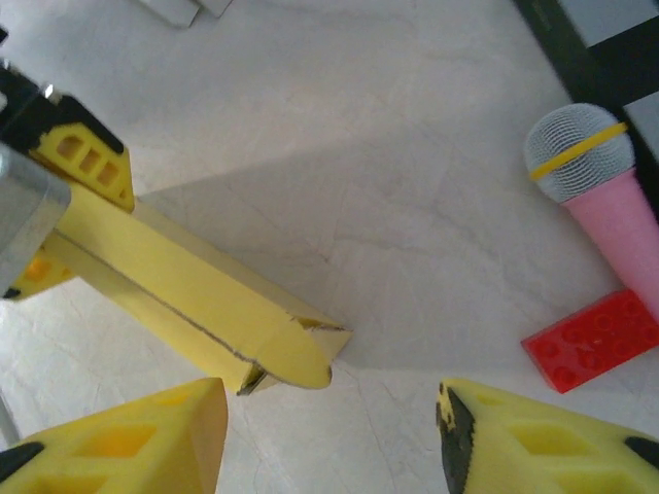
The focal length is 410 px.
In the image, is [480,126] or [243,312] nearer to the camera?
[243,312]

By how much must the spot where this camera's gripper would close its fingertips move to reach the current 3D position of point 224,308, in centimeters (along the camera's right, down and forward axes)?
(-3.8, -1.3, 5.3)

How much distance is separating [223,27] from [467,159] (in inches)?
8.91

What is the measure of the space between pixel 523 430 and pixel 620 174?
19.8cm

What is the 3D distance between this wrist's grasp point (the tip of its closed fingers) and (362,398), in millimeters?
184

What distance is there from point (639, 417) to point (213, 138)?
33.6 centimetres

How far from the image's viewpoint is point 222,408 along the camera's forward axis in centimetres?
9.3

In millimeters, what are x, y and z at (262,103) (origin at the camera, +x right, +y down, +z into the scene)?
(-49, -113, 313)

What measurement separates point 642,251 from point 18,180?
0.27 metres

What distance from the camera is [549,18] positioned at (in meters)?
0.25

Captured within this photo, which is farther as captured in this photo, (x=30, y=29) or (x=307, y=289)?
(x=30, y=29)

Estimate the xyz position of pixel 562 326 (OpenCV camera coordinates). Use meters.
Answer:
(0.135, 0.045, 0.228)

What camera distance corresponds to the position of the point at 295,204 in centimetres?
29.5

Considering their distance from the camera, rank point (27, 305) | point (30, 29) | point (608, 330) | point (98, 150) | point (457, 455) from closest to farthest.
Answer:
point (457, 455) < point (98, 150) < point (608, 330) < point (27, 305) < point (30, 29)

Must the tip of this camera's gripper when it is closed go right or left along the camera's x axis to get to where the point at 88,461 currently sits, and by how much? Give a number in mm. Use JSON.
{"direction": "left", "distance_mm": 37}

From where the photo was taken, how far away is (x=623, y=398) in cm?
23.1

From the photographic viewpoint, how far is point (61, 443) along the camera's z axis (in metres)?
0.06

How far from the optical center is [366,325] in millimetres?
270

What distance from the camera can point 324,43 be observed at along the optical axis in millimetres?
309

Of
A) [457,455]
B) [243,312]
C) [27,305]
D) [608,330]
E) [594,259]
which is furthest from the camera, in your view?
[27,305]

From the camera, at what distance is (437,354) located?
10.14 inches

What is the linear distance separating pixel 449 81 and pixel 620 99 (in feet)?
0.34

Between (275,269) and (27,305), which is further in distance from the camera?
(27,305)

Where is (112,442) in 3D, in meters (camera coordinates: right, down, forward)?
(-0.038, 0.035, 0.071)

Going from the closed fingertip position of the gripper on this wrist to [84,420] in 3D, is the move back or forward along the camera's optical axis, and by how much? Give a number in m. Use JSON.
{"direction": "back", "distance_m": 0.021}

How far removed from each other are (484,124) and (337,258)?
0.14 meters

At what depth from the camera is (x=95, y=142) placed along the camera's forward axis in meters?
0.18
